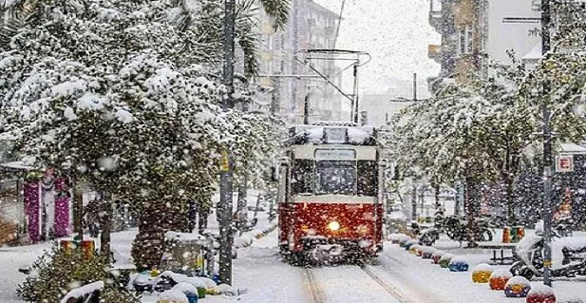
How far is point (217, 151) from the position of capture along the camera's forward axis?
19.3 m

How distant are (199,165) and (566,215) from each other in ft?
102

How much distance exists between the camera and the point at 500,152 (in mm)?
34806

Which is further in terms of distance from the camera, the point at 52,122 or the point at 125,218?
the point at 125,218

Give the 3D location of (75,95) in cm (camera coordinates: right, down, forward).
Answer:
(-351, -91, 1748)

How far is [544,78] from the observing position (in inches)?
644

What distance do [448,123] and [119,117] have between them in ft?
60.4

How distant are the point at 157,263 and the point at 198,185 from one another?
13.9ft

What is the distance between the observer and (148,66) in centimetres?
1764

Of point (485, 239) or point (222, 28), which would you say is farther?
point (485, 239)

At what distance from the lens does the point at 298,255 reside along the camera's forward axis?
1200 inches

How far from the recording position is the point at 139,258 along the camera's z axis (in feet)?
81.3

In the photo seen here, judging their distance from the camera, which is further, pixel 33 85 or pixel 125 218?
pixel 125 218

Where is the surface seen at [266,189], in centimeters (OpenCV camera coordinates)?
(-165, 236, 6689)

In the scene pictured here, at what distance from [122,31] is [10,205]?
2155cm

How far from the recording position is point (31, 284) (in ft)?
50.4

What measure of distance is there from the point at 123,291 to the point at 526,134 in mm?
19764

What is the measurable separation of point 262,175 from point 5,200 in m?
17.0

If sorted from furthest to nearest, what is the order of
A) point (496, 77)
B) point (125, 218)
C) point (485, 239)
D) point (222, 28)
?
point (125, 218) → point (485, 239) → point (496, 77) → point (222, 28)

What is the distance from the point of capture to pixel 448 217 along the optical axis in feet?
141

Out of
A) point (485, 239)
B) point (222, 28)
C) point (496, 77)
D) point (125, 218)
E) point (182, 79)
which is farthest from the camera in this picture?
point (125, 218)

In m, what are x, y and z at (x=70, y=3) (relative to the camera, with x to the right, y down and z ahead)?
(-4.12, -2.75, 20.09)

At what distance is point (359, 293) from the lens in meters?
21.2
